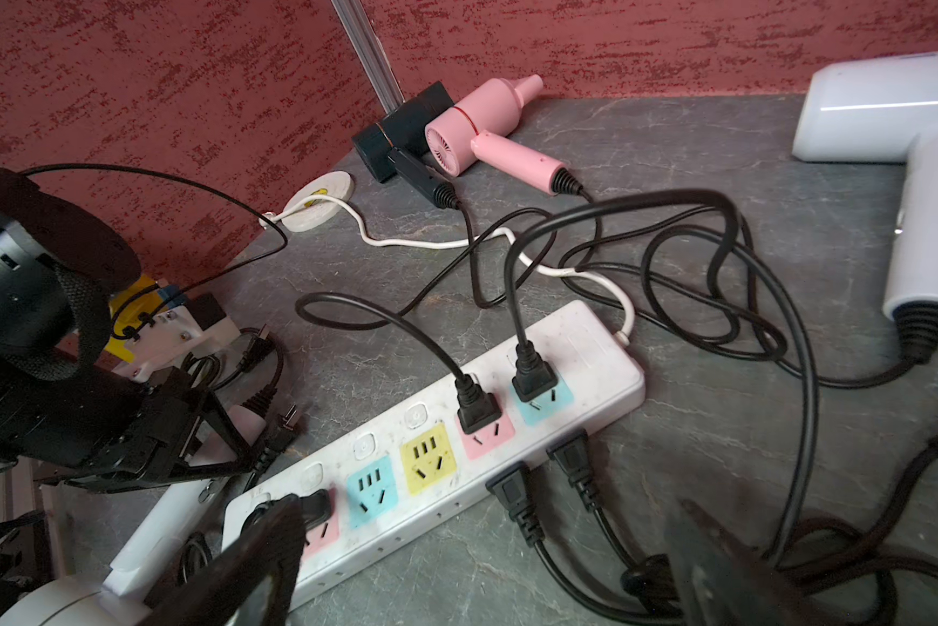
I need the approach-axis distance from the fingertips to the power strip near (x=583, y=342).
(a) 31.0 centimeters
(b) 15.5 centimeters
b
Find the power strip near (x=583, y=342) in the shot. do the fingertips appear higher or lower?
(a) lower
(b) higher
a
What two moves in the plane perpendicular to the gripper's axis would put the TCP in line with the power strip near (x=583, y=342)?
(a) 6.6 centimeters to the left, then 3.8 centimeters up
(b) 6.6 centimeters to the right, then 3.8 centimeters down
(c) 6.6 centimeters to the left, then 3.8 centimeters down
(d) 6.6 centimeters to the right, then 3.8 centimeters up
b
